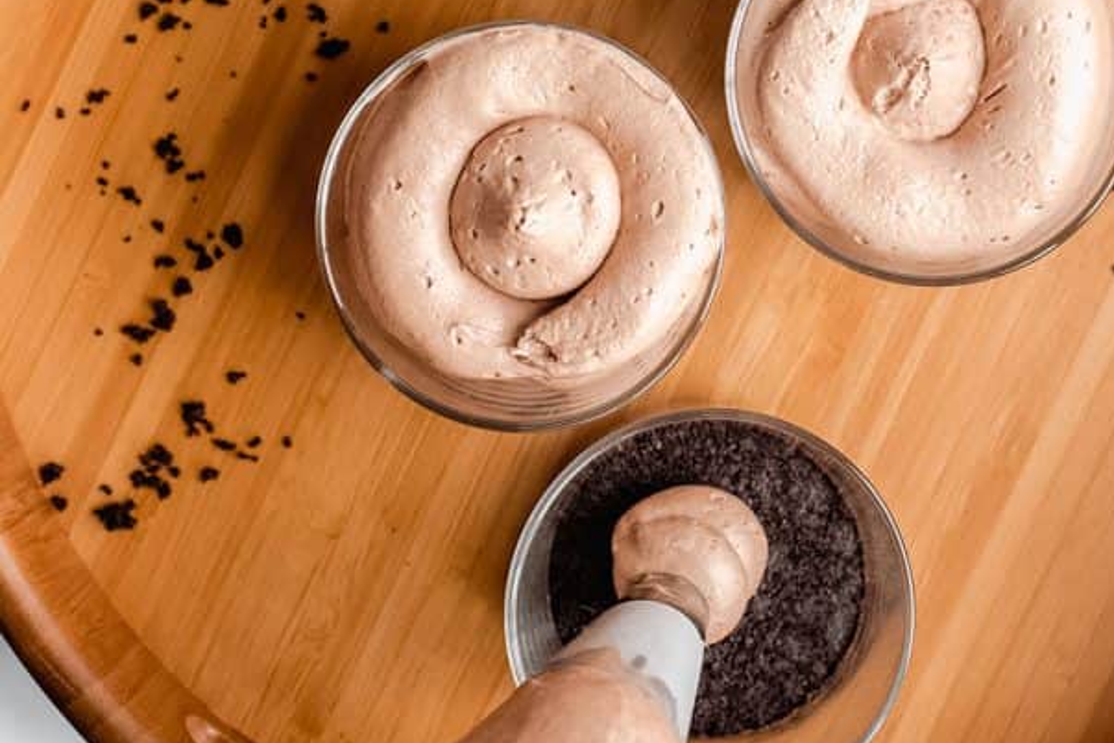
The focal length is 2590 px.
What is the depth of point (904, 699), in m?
0.52
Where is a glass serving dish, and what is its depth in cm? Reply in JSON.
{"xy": [813, 723], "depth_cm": 51.2}
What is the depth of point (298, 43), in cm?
52.3
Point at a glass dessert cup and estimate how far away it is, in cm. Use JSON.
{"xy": [1103, 137], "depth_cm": 50.0}
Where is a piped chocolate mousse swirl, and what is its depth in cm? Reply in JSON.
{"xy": [933, 74], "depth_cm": 48.8}
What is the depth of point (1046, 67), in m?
0.49
